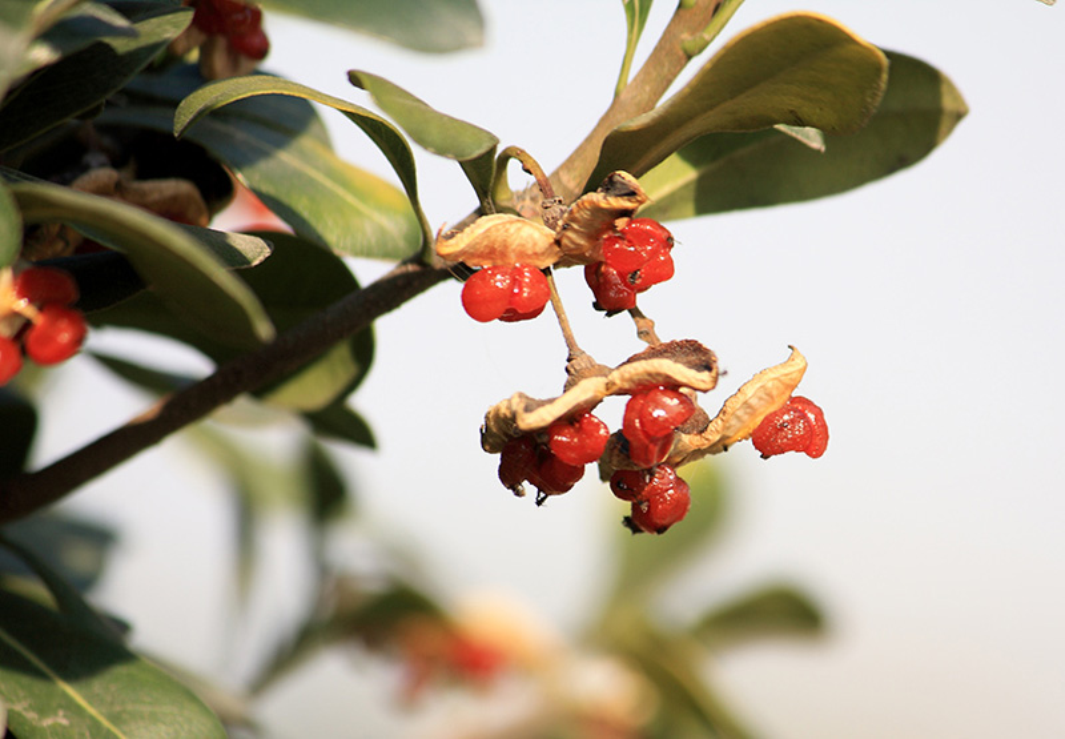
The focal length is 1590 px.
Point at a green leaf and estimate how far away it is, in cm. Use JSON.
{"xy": [803, 167], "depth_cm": 21.4}
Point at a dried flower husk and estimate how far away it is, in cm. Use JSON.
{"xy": [598, 388], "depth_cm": 16.7}
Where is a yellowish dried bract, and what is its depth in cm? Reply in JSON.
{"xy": [499, 243], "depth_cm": 17.1}
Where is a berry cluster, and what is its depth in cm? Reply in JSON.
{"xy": [553, 456], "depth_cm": 17.4}
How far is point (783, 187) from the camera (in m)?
0.214
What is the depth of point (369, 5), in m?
0.190
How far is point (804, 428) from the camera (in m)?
0.182
